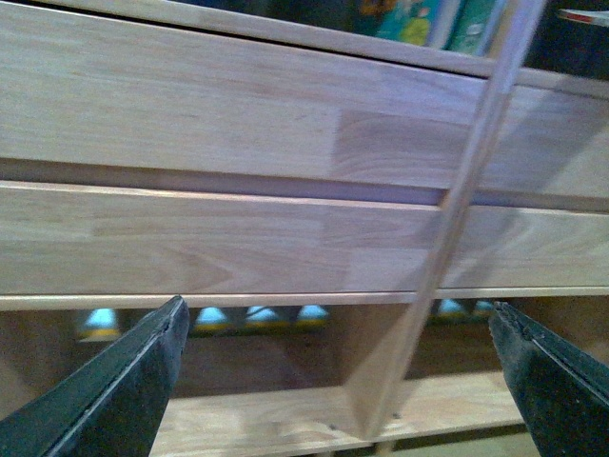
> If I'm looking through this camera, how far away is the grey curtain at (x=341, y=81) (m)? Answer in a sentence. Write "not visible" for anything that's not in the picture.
not visible
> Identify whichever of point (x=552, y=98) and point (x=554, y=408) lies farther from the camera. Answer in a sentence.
Of point (x=552, y=98) and point (x=554, y=408), the camera is farther from point (x=552, y=98).
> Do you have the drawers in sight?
Yes
